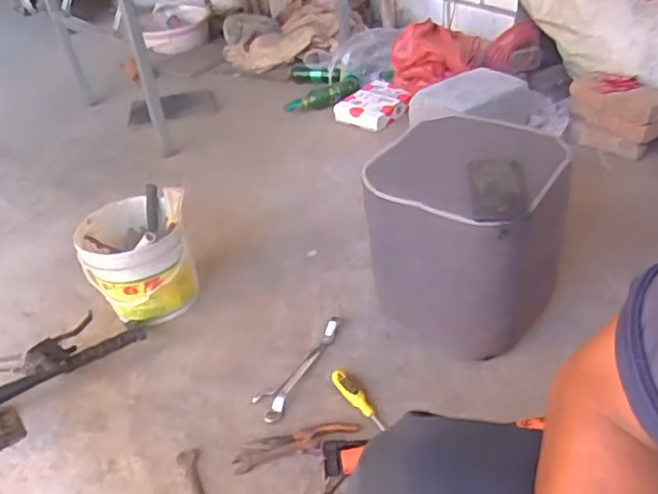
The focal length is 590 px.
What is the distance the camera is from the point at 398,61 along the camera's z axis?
1747 mm

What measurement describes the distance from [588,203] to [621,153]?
6.39 inches

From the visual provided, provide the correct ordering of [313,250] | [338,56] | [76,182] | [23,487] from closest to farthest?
[23,487]
[313,250]
[76,182]
[338,56]

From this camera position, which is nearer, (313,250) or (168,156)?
(313,250)

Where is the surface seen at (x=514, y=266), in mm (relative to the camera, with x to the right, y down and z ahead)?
(289, 31, 896)

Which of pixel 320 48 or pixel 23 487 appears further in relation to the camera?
pixel 320 48

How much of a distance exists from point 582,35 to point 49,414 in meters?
1.453

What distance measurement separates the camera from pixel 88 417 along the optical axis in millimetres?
1055

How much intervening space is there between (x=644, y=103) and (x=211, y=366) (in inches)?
45.02

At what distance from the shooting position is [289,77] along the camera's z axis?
205.9 cm

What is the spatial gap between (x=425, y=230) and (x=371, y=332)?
1.042ft

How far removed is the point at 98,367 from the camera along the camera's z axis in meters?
1.133

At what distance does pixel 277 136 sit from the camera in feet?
5.905

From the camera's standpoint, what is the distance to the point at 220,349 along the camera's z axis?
1135 mm

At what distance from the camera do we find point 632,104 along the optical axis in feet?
4.476

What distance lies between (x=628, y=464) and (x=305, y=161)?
1.404 m

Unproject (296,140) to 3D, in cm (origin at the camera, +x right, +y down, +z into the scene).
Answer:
(-9.6, -32.0, 176.8)

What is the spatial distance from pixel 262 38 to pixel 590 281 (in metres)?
1.462

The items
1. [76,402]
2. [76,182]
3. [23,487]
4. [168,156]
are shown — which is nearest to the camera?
[23,487]

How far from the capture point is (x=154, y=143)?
5.802 feet

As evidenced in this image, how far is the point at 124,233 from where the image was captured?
4.145 ft

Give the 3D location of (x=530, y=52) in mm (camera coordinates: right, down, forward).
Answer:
(588, -567, 1674)

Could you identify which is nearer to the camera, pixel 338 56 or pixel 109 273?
pixel 109 273
